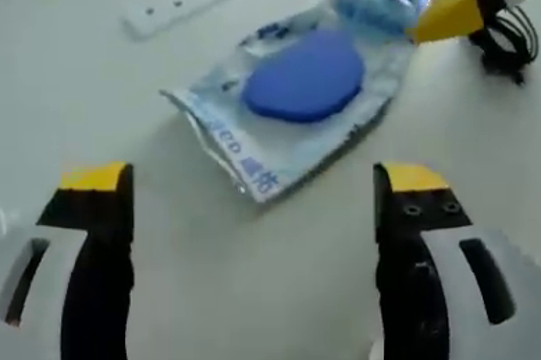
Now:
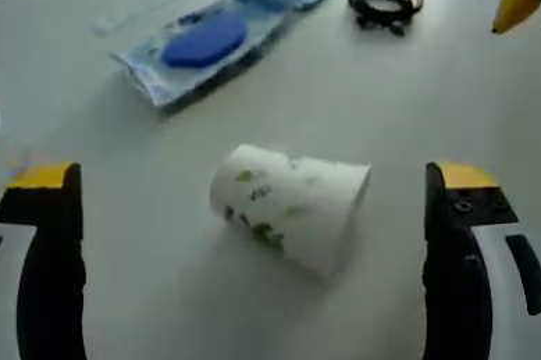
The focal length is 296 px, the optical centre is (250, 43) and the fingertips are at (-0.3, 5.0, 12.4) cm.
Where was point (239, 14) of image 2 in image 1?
[347, 36]
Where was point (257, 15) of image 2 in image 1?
[370, 40]
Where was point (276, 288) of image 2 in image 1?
out of view
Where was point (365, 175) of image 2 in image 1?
out of view
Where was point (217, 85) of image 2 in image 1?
[338, 158]
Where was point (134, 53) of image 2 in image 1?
[197, 86]
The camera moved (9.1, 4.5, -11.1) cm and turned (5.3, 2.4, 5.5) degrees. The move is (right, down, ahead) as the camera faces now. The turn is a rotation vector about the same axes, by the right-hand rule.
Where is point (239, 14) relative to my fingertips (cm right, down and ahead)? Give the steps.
Match in image 1: (347, 36)
Lens distortion: small
Without the rotation = (347, 36) rotated by (-5.3, -2.4, -5.5) degrees = (334, 55)
Disparity in x = 334 − 239 = 95 px
Pixels from centre = 334 − 250 = 84 px
Depth = (focal length × move right − pixels from centre × move ahead) / disparity = (296 × 9.1 − 84 × (-11.1)) / 95 = (2693.6 − (-932.4)) / 95 = 3626 / 95 = 38.2 cm
Right of the camera = (x − centre x) × depth / focal length = (239 − 250) × 38.2 / 296 = -1.4 cm
Down from the camera = (y − centre y) × depth / focal length = (14 − 43) × 38.2 / 296 = -3.7 cm
From the fingertips = (right, down, depth) − fingertips = (-1.4, -3.7, 38.2) − (-0.3, 5.0, 12.4) = (-1.1, -8.7, 25.8) cm
Between the fingers? no
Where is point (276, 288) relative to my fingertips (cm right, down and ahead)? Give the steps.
Match in image 1: out of view, so can't triangulate
Depth by eye ≈ 13.3 cm
Right of the camera ≈ 1.5 cm
Down from the camera ≈ 14.9 cm
From the fingertips = (right, down, depth) − fingertips = (1.5, 14.9, 13.3) − (-0.3, 5.0, 12.4) = (1.8, 9.9, 0.9) cm
Between the fingers? no
